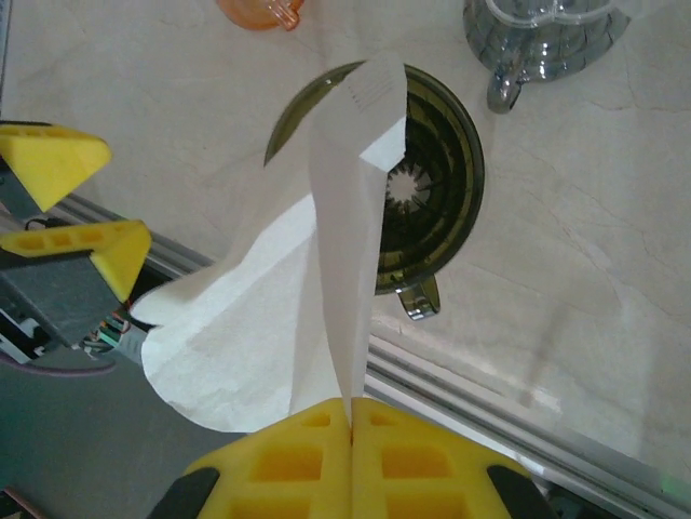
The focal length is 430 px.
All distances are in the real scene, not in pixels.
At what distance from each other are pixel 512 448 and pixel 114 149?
50.1 cm

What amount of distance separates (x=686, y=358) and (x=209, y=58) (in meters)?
0.477

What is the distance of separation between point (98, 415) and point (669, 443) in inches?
23.41

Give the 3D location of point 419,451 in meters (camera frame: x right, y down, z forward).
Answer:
(0.013, 0.032, 0.071)

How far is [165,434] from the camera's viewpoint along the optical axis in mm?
496

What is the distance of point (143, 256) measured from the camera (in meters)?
0.223

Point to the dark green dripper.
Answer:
(443, 195)

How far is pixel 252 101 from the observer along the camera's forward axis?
404 millimetres

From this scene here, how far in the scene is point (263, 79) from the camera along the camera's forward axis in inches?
15.62

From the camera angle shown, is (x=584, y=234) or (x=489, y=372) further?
(x=489, y=372)

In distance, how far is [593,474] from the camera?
332 millimetres

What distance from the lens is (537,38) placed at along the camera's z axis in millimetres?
253

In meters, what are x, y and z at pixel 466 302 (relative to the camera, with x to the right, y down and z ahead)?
(0.105, 0.034, 0.353)

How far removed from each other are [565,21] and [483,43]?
0.080 meters

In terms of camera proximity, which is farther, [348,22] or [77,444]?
[77,444]

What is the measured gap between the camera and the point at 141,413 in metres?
0.506

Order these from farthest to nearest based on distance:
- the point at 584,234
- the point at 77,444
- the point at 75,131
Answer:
the point at 77,444, the point at 584,234, the point at 75,131

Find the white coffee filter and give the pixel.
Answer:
[324, 270]

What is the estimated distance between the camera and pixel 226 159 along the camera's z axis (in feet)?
1.386
